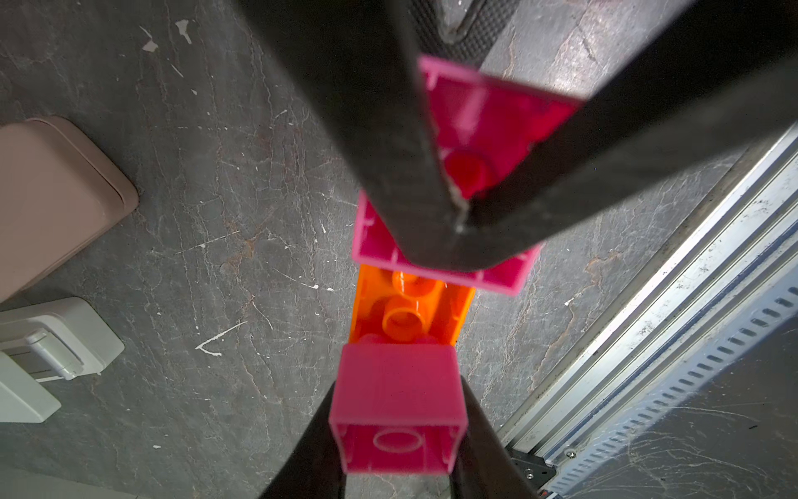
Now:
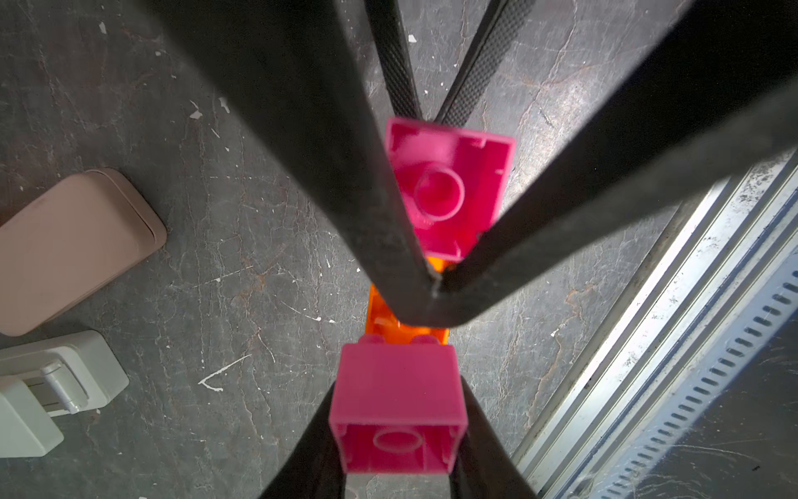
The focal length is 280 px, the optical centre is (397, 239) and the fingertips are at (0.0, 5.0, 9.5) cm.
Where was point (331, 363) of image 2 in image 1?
[331, 330]
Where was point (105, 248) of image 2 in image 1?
[66, 213]
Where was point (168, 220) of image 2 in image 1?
[137, 179]
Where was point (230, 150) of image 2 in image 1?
[197, 93]
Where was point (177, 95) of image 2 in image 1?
[122, 18]
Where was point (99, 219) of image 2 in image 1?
[52, 179]
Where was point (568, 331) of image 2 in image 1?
[584, 300]
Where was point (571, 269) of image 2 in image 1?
[595, 235]
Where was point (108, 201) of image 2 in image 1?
[57, 158]
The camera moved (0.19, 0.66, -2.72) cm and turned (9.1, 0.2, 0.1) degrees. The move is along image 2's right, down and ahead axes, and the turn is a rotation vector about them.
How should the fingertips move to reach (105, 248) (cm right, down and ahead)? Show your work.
Match in image 1: (66, 213)
Lens distortion: small
Corrected for the turn = (66, 213) rotated by (-9.1, -0.2, -0.1) degrees = (64, 258)
Shift in x = 64 - 105 = -41 px
Pixels from centre = 64 - 397 = -333 px
Depth = (focal length * move right - pixels from centre * move ahead) / shift = (280 * 0.19 - (-333) * (-2.72)) / (-41) = (53.2 - 905.76) / (-41) = -852.56 / (-41) = 20.8 cm
Right of the camera = (x - centre x) * depth / focal length = (105 - 397) * 20.8 / 280 = -21.7 cm
Down from the camera = (y - centre y) * depth / focal length = (248 - 239) * 20.8 / 280 = 0.7 cm
Offset = (right, down, depth) - fingertips = (-21.7, 0.7, 20.8) - (0.0, 5.0, 9.5) = (-21.7, -4.3, 11.3) cm
If I closed now, would that point be between the fingertips? no
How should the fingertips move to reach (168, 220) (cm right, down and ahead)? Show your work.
Match in image 1: (137, 179)
Lens distortion: small
Corrected for the turn = (137, 179) rotated by (-9.1, -0.2, -0.1) degrees = (141, 225)
Shift in x = 141 - 168 = -27 px
Pixels from centre = 141 - 397 = -256 px
Depth = (focal length * move right - pixels from centre * move ahead) / shift = (280 * 0.19 - (-256) * (-2.72)) / (-27) = (53.2 - 696.32) / (-27) = -643.12 / (-27) = 23.8 cm
Right of the camera ~ -19.6 cm
Down from the camera ~ -1.5 cm
Offset = (right, down, depth) - fingertips = (-19.6, -1.5, 23.8) - (0.0, 5.0, 9.5) = (-19.6, -6.5, 14.3) cm
If I closed now, would that point be between the fingertips? no
